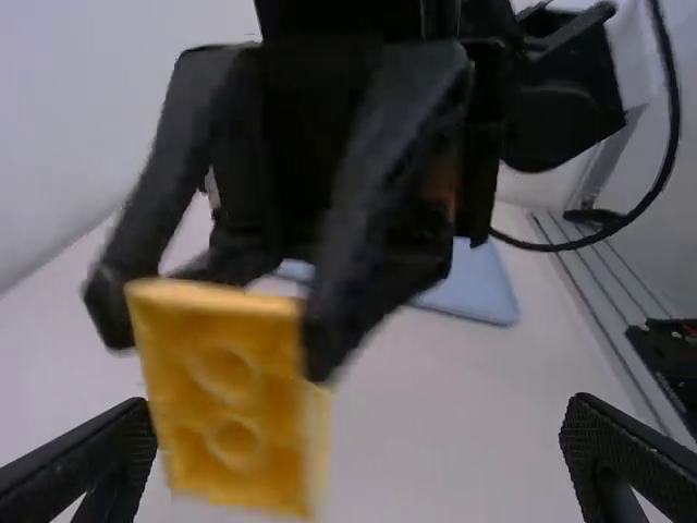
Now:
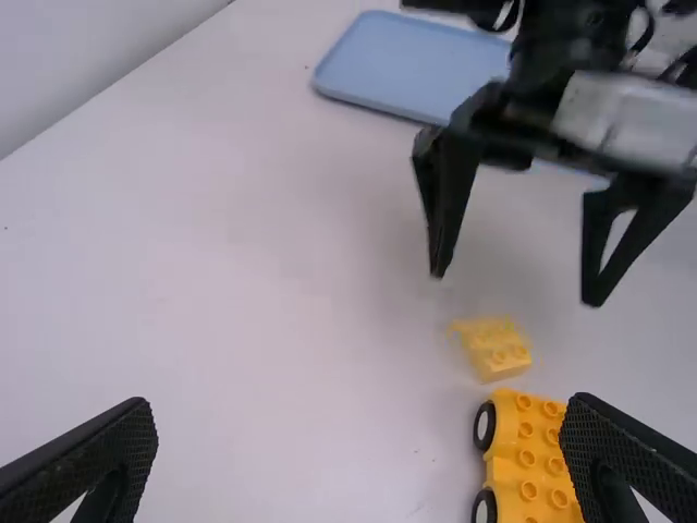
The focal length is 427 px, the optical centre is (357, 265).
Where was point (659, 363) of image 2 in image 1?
[557, 502]
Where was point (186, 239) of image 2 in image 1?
hidden
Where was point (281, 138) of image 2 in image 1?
hidden
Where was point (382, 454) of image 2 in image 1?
out of view
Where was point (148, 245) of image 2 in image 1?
hidden
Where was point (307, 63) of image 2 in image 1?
hidden
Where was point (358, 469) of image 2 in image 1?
out of view
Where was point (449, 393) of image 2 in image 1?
out of view
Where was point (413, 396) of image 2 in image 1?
out of view
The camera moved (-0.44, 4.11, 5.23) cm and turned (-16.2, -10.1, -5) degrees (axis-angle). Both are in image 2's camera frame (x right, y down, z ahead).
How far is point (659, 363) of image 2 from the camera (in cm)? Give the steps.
Match in image 1: (557, 502)
Lens distortion: small
Corrected for the turn = (557, 502) rotated by (16.2, 10.1, 5) degrees = (611, 395)
Shift in x = 611 - 659 = -48 px
Pixels from centre = 611 - 357 = 254 px
Depth = (focal length * move right - pixels from centre * move ahead) / shift = (427 * (-0.44) - 254 * 5.23) / (-48) = (-187.88 - 1328.42) / (-48) = -1516.3 / (-48) = 31.6 cm
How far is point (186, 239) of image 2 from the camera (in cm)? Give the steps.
Match in image 1: hidden, so can't triangulate
Depth: about 31.9 cm
